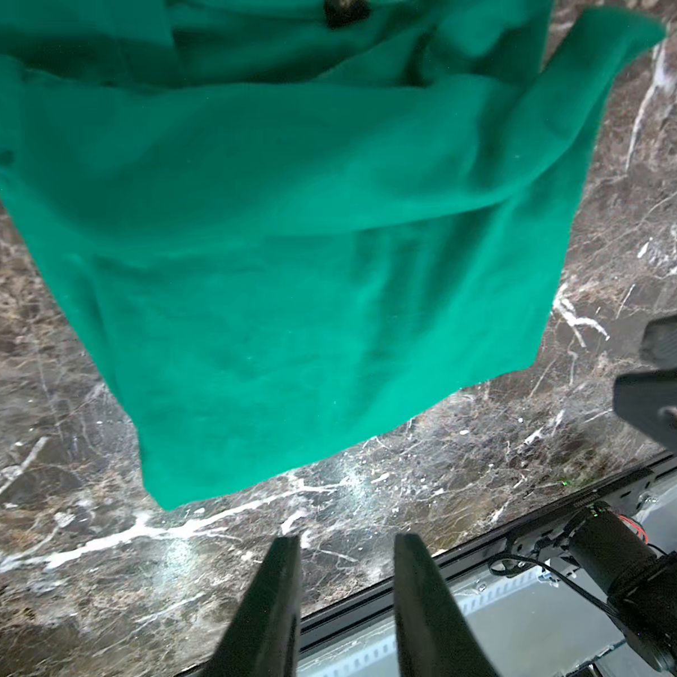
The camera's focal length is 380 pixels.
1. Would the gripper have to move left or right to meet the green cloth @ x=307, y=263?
To reach the green cloth @ x=307, y=263, the hand has to go left.
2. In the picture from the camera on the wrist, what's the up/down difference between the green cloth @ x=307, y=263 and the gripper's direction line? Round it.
Aligning the fingers with the green cloth @ x=307, y=263, as seen in the wrist camera, takes a vertical move of 4 cm up.
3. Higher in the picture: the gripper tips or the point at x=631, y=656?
The gripper tips are higher in the picture.
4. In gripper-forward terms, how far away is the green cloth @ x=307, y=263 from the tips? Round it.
The forward offset of the green cloth @ x=307, y=263 from the gripper's fingertips along the gripper's pointing direction is 10 cm.
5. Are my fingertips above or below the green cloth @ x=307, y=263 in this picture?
In the picture, the fingertips are below the green cloth @ x=307, y=263.
